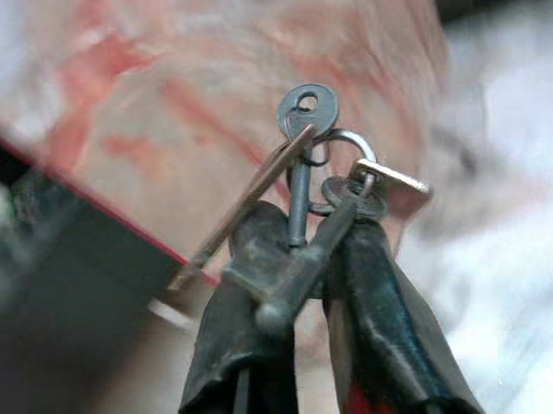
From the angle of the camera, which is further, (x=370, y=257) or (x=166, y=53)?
(x=166, y=53)

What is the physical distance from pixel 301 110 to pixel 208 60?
0.287 metres

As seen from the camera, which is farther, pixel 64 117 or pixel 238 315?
pixel 64 117

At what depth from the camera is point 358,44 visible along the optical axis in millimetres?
551

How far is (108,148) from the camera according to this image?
0.282 metres

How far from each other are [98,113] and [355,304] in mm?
280

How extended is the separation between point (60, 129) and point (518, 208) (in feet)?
3.249

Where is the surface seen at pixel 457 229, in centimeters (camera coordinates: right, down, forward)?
(47.5, 6.5, 92.5)

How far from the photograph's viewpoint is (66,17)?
0.838 feet

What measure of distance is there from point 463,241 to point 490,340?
10.03 inches

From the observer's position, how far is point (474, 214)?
926 mm

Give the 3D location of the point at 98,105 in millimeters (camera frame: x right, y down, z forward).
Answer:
(-143, -79, 275)

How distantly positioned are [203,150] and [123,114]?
0.273ft

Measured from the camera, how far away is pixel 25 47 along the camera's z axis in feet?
0.785

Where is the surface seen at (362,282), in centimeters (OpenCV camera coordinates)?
(1.5, 1.4, 6.4)

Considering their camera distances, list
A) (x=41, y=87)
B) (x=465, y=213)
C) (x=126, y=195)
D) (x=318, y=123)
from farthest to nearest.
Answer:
(x=465, y=213) > (x=126, y=195) > (x=41, y=87) > (x=318, y=123)

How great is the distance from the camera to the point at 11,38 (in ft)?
0.767

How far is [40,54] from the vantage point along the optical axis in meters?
0.245

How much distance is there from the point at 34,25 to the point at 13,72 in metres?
0.037

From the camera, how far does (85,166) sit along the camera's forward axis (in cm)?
27.0

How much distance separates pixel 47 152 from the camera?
0.252m

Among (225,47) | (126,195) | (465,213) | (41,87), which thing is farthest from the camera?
(465,213)
